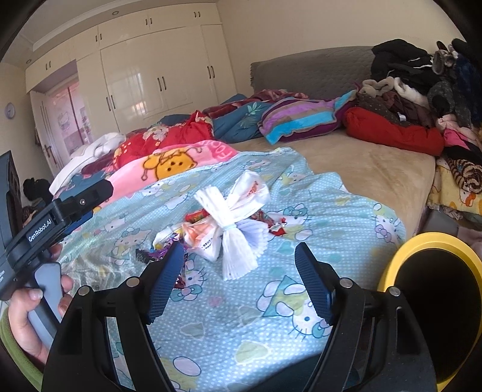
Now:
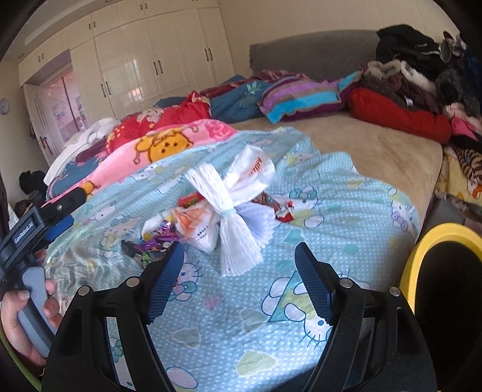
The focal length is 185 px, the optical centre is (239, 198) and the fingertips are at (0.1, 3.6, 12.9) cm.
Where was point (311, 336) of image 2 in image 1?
[299, 329]
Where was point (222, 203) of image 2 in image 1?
[224, 219]
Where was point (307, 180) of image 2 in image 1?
[299, 199]
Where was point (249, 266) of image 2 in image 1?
[247, 270]
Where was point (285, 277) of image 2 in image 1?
[277, 280]
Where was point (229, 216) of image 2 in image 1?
[230, 230]
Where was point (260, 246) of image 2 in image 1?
[256, 255]
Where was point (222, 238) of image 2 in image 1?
[224, 248]
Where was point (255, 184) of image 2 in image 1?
[253, 203]
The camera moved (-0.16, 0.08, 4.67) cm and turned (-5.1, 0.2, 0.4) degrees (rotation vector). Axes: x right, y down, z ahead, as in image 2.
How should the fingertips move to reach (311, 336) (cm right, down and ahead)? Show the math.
In image 1: (299, 329)
Lens distortion: too large to triangulate
Depth ≈ 13.8 cm
Right of the camera ≈ 7.3 cm
Down from the camera ≈ 14.0 cm
Offset = (right, down, depth) - fingertips = (7.3, 14.0, 13.8) - (0.1, 3.6, 12.9) = (7.2, 10.4, 0.9) cm
Between the fingers? no
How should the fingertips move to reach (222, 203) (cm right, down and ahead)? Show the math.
In image 1: (224, 219)
Lens distortion: small
With the camera's turn undone = (224, 219) rotated by (5.1, -0.2, -0.4) degrees = (224, 203)
Shift in x = 224 - 222 = 2 px, too small to triangulate
Depth ≈ 21.7 cm
Right of the camera = (x - centre x) × depth / focal length = (222 - 239) × 21.7 / 185 = -2.0 cm
Down from the camera = (y - centre y) × depth / focal length = (203 - 198) × 21.7 / 185 = 0.6 cm
Offset = (right, down, depth) - fingertips = (-2.0, 0.6, 21.7) - (0.1, 3.6, 12.9) = (-2.1, -3.0, 8.8) cm
Between the fingers? no
